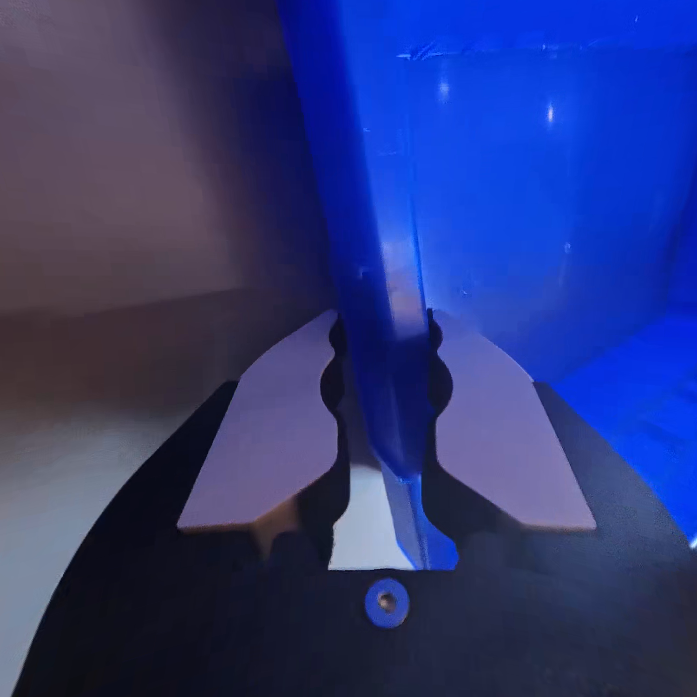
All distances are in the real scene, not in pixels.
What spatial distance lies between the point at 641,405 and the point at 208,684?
24.8 centimetres

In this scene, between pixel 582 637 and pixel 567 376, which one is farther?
pixel 567 376

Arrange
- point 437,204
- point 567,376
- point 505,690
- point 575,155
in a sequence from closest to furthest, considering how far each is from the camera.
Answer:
point 505,690 → point 437,204 → point 575,155 → point 567,376

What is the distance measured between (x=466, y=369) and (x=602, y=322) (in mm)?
200

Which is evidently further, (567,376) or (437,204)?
(567,376)

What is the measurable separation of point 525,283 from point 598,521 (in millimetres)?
154

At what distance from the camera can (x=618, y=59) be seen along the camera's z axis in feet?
0.547

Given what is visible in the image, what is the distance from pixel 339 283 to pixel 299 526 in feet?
0.231

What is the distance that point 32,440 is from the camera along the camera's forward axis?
0.122m

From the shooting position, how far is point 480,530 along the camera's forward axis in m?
0.066

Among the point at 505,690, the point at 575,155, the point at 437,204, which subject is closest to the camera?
the point at 505,690

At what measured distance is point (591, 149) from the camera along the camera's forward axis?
0.587ft

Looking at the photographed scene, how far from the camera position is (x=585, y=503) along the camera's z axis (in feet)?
0.204

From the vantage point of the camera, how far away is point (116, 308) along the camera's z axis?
11.9 cm

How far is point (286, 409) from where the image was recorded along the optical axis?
0.088 metres

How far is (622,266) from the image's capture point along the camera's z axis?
22.5 centimetres

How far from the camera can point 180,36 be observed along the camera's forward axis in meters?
0.103

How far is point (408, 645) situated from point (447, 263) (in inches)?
5.61

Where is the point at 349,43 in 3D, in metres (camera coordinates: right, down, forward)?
(0.001, -0.064, 0.077)

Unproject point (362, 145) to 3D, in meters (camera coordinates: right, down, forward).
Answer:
(0.004, -0.047, 0.085)

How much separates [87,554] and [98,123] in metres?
0.101

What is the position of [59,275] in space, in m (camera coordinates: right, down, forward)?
(-0.078, -0.020, 0.111)
